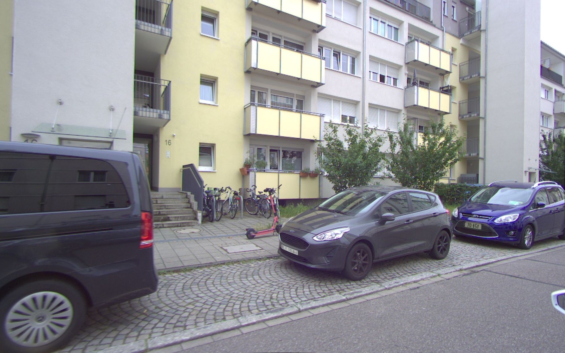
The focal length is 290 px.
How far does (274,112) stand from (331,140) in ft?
9.55

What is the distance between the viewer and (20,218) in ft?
8.14

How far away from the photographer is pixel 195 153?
476 inches

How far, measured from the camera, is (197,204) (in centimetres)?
909

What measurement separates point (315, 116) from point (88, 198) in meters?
12.4

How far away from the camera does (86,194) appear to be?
278 centimetres

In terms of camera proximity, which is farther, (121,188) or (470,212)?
(470,212)

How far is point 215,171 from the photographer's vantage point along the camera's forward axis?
493 inches

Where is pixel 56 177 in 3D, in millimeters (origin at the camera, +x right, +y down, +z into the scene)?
(-2003, -11, 2547)

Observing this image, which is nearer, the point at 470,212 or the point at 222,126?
the point at 470,212

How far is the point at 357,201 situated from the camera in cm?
673

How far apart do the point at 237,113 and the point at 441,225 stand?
9.49 m

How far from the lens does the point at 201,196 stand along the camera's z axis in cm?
1006

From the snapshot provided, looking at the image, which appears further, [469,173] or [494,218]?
[469,173]

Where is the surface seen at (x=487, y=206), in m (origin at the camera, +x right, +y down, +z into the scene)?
(5.31, 0.70, 7.61)

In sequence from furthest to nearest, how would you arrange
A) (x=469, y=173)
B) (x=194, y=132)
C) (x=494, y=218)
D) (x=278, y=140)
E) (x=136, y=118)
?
(x=469, y=173), (x=278, y=140), (x=194, y=132), (x=136, y=118), (x=494, y=218)

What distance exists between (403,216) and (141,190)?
446cm

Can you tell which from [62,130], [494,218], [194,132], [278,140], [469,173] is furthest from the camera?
[469,173]

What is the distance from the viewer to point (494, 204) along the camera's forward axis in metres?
7.59

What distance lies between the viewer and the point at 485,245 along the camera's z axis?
7.07 meters

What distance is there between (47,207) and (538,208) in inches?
409

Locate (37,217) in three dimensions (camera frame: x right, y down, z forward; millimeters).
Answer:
(-2162, 324, 2534)

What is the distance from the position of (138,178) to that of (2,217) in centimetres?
110
